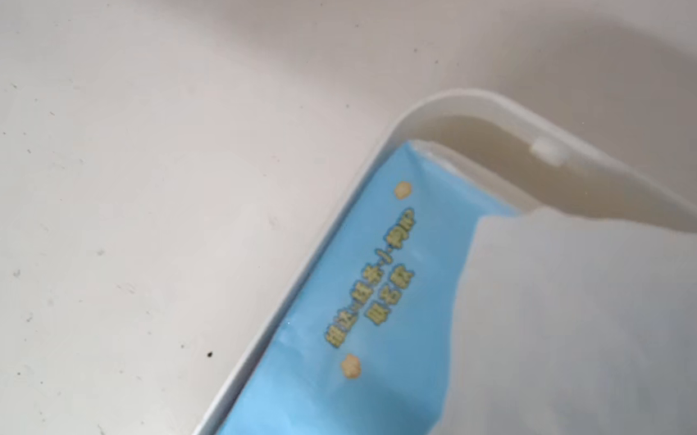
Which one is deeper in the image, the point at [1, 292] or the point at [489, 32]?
Farther: the point at [1, 292]
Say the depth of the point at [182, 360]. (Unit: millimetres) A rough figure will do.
205 mm, roughly.
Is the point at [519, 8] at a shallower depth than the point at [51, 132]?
yep
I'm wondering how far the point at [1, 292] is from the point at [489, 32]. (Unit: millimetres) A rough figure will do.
About 220 mm apart.
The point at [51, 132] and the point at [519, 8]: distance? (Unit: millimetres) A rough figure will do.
roughly 187 mm
